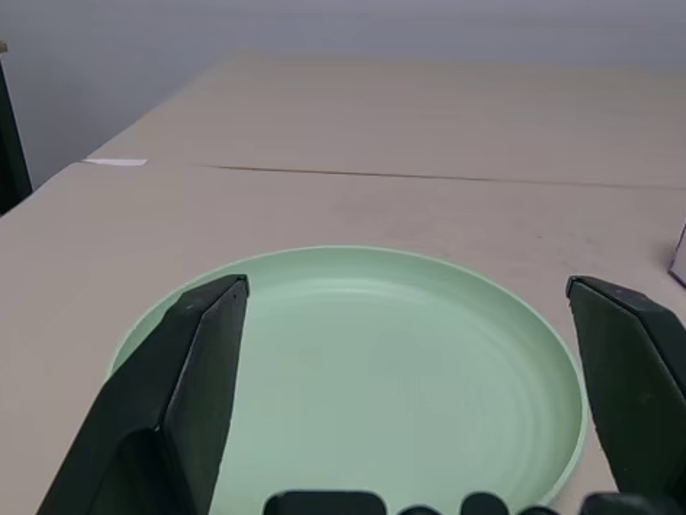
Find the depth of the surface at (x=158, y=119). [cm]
~63.5 centimeters.
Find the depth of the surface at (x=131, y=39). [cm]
~130.5 centimeters.
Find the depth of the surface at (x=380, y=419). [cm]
~22.8 centimeters.
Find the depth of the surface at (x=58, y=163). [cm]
~152.5 centimeters.
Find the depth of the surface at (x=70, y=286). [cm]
~32.6 centimeters.
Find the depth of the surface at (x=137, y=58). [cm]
~132.5 centimeters.
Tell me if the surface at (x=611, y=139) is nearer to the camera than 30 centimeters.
No.
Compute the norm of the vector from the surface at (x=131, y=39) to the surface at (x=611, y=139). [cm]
~109.9 centimeters.
